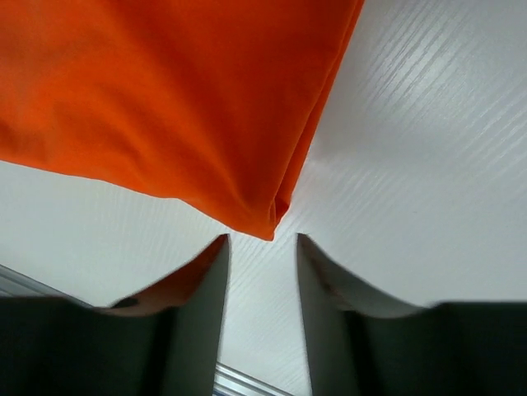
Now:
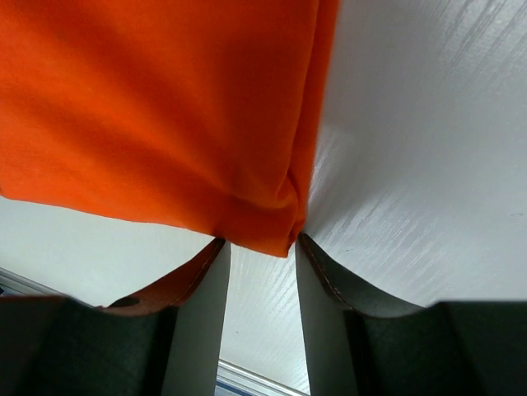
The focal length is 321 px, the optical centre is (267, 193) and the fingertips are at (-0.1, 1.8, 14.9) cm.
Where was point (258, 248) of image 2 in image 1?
[246, 231]
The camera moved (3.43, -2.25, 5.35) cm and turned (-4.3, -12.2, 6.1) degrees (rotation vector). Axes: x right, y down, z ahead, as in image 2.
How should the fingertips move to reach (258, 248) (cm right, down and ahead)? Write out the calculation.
In image 1: (246, 231)
Lens distortion: small
With the camera's turn undone = (246, 231) rotated by (4.3, 12.2, -6.1) degrees = (317, 205)
Parallax in x = 317 - 258 = 59 px
Pixels from centre = 317 - 267 = 50 px
Depth = (focal length · move right - pixels from centre · move ahead) / parallax = (321 · 3.43 - 50 · 5.35) / 59 = (1101.03 - 267.5) / 59 = 833.53 / 59 = 14.1 cm
Right of the camera = (x - centre x) · depth / focal length = (258 - 267) · 14.1 / 321 = -0.4 cm
Down from the camera = (y - centre y) · depth / focal length = (248 - 193) · 14.1 / 321 = 2.4 cm
Offset = (right, down, depth) - fingertips = (-0.4, 2.4, 14.1) - (-0.1, 1.8, 14.9) = (-0.3, 0.6, -0.8) cm
Is that point where the fingertips would close? yes
